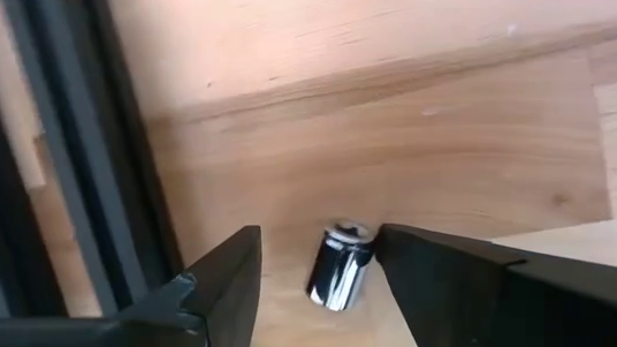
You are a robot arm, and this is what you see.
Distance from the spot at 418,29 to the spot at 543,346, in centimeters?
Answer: 7.2 cm
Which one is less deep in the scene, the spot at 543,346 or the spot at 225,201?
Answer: The spot at 543,346
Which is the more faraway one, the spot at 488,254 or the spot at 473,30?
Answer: The spot at 473,30
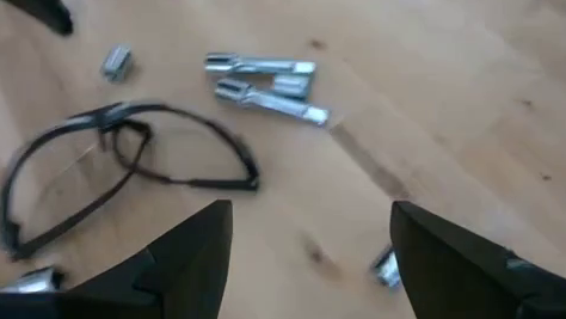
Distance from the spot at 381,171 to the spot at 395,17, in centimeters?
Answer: 11.9 cm
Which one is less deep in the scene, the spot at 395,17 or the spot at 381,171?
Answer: The spot at 381,171
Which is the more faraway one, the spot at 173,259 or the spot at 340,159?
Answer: The spot at 340,159
